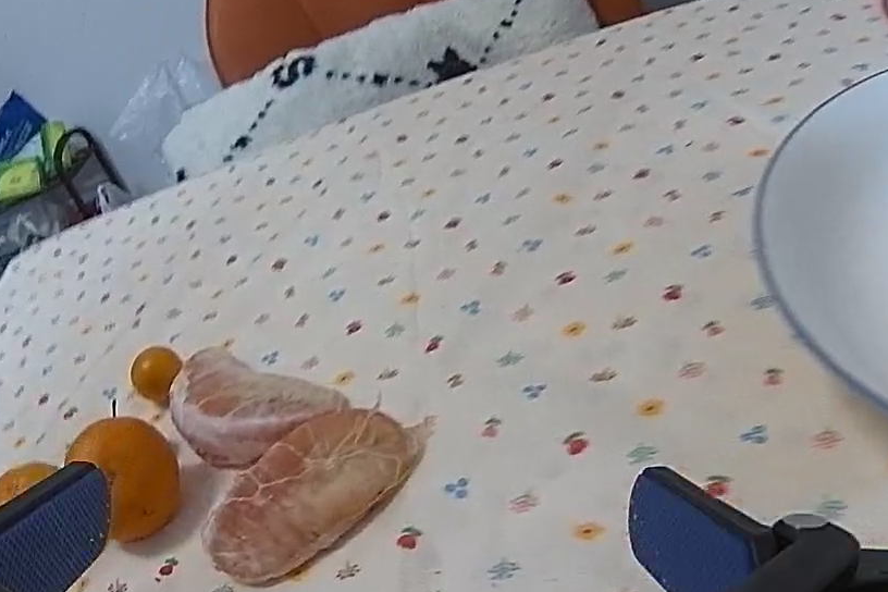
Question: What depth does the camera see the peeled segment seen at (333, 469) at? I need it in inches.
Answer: roughly 9.7in

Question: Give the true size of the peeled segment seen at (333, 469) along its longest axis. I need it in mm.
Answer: roughly 72mm

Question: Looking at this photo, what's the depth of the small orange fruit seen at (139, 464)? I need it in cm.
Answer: roughly 26.3cm

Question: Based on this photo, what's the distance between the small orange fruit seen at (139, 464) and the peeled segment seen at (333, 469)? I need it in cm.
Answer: roughly 6.9cm

